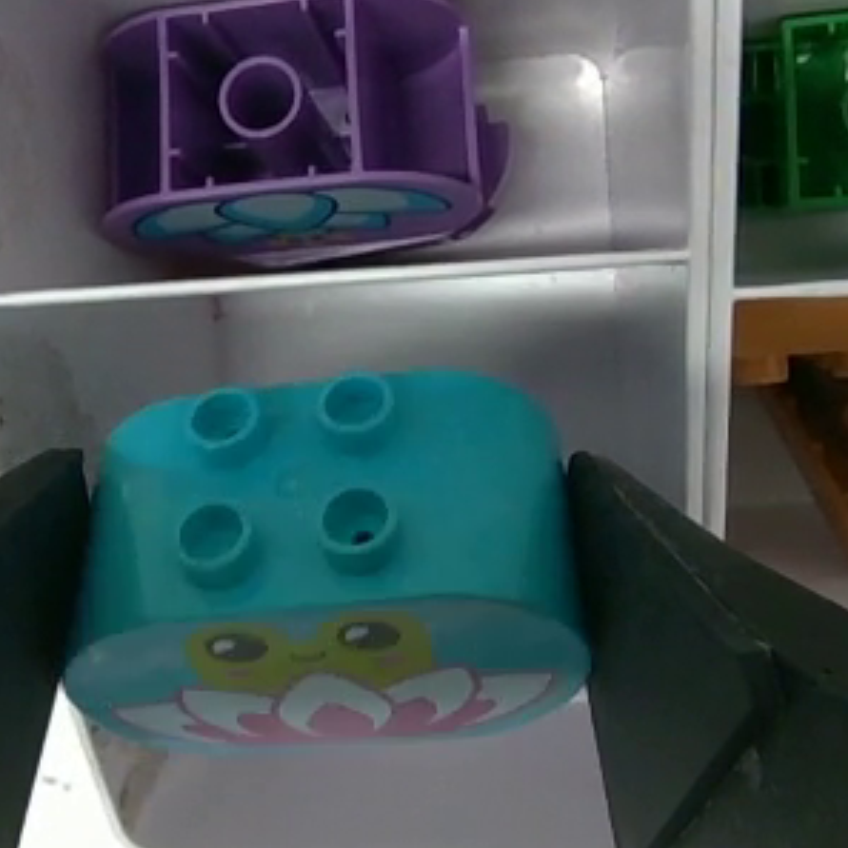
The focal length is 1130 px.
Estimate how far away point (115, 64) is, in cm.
18.2
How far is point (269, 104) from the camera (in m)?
0.177
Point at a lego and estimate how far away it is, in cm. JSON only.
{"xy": [329, 563], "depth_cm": 11.5}
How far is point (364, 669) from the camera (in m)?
0.124
